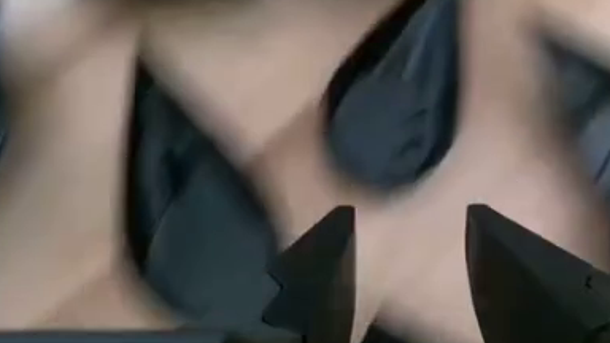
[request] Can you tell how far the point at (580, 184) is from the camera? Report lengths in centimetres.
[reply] 18.5 centimetres
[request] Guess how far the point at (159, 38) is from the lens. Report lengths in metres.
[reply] 0.200 metres
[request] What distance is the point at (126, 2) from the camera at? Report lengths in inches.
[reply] 8.0 inches
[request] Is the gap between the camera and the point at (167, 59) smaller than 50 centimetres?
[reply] yes
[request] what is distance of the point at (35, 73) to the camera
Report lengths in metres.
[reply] 0.196 metres
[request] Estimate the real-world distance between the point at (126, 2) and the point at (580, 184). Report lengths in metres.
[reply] 0.188 metres
